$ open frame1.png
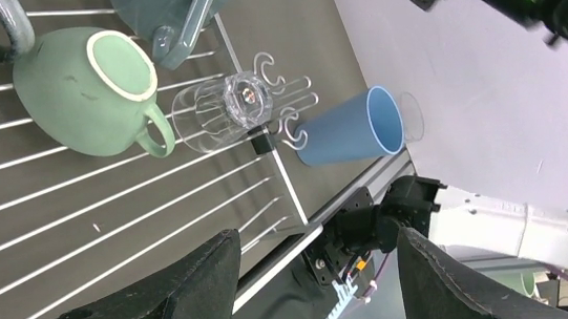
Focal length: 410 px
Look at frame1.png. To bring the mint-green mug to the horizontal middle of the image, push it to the right.
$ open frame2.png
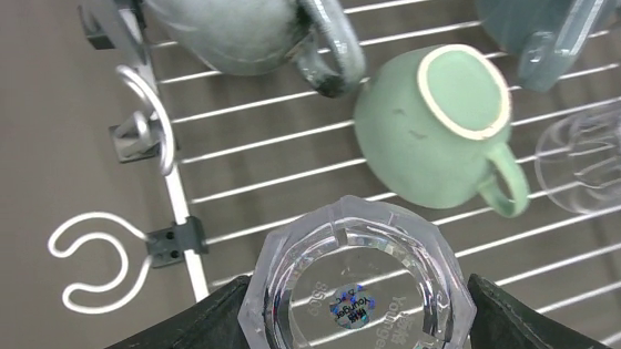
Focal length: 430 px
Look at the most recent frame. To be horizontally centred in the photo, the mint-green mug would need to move left.
